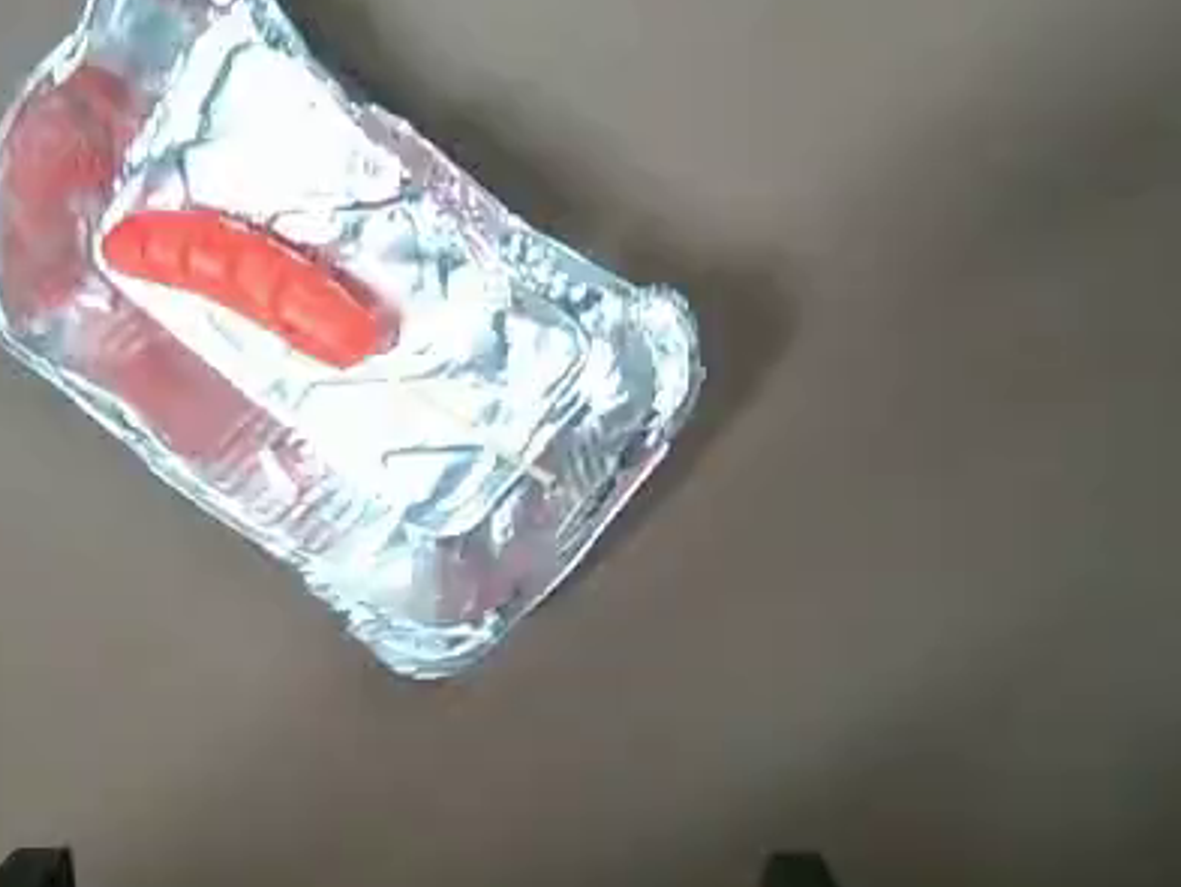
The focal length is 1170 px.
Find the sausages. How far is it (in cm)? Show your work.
Position in the image: (238, 287)
Edges: (123, 220), (392, 340)
Size in the image = √((392 − 123)² + (340 − 220)²) = 295 px
Actual size ≈ 10.2 cm
Depth = focal length × actual size / size in the image = 1170 × 10.2 / 295 = 40.5 cm
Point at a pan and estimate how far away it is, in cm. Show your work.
Position in the image: (515, 398)
Edges: (30, 74), (599, 536)
Size in the image = √((599 − 30)² + (536 − 74)²) = 733 px
Actual size ≈ 23.1 cm
Depth = focal length × actual size / size in the image = 1170 × 23.1 / 733 = 36.9 cm
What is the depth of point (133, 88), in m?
0.377
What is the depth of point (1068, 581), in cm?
39.9
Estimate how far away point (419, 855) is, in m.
0.483
